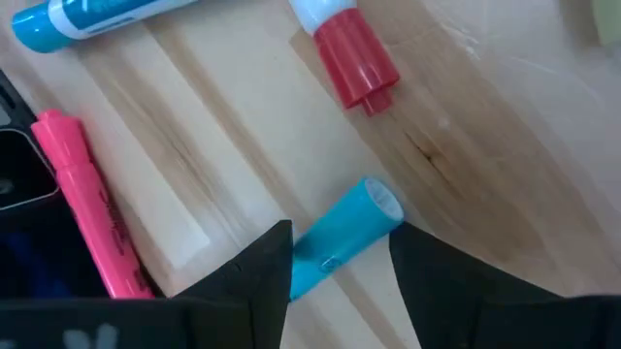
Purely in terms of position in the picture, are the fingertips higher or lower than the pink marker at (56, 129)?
Lower.
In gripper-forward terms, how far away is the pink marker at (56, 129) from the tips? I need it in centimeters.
4.6 cm.
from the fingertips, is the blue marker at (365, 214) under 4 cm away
Yes.
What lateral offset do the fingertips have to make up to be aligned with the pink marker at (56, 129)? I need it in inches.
Left 5.1 in.
